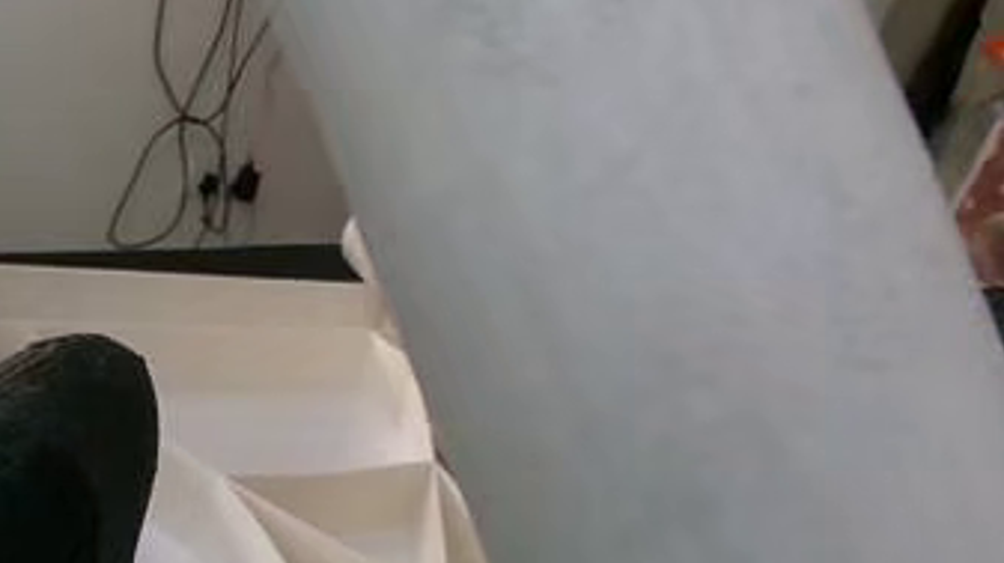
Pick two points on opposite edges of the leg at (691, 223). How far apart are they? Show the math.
Physical size ≈ 3.2 cm
Edges: (407, 337), (916, 134)
Size in the image = √((916 - 407)² + (337 - 134)²) = 548 px
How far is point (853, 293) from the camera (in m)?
0.062
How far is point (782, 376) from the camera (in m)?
0.060
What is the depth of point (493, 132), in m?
0.062
